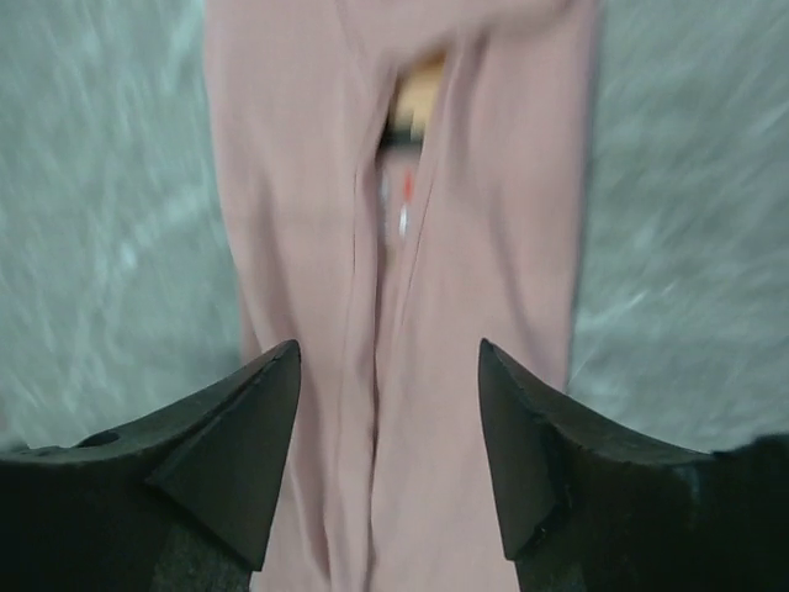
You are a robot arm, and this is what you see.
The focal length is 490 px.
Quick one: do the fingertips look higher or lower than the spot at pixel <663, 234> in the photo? Lower.
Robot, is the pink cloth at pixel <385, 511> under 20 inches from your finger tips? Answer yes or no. Yes.
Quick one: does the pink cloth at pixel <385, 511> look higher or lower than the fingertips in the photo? Lower.
